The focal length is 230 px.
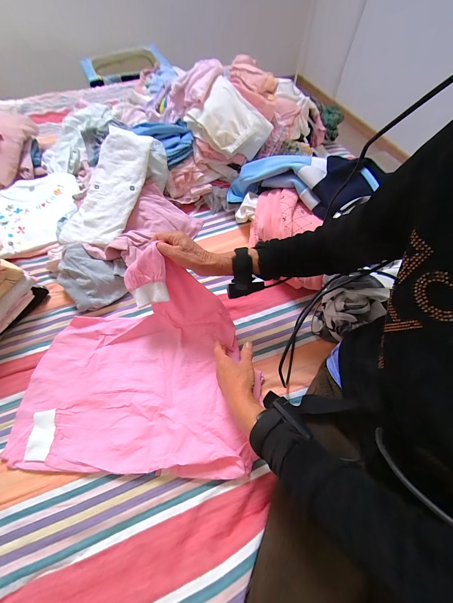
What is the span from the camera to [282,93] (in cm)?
71.0

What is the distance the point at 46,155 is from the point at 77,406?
850 mm

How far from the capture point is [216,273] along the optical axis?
436 mm

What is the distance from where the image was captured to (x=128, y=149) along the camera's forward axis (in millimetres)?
618

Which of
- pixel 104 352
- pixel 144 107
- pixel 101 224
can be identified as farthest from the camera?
pixel 144 107

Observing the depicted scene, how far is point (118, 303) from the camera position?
22.54 inches

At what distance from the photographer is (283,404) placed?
1.175ft

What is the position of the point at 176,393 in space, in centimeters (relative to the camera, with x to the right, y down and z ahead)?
(-10.0, 18.3, 46.3)

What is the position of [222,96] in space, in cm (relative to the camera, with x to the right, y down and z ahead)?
(-1.2, -55.9, 63.2)

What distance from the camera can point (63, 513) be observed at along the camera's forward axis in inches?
14.74

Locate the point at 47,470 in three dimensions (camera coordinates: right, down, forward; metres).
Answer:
(-0.308, 0.290, 0.399)

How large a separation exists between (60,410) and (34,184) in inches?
26.32

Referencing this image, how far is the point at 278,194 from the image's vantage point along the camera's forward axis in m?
0.56

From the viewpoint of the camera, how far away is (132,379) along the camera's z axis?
1.571ft

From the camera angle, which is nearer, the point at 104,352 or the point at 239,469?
the point at 239,469

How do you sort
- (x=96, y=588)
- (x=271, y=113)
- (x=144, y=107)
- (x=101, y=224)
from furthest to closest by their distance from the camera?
(x=144, y=107), (x=271, y=113), (x=101, y=224), (x=96, y=588)

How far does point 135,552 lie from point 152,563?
0.03m

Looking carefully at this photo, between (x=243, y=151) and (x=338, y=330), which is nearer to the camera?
(x=338, y=330)

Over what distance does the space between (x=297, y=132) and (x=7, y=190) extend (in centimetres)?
87.0

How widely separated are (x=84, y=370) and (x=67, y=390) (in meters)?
0.04

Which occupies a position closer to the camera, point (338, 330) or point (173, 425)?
point (173, 425)

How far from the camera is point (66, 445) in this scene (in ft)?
1.36

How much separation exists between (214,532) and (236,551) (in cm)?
4.0
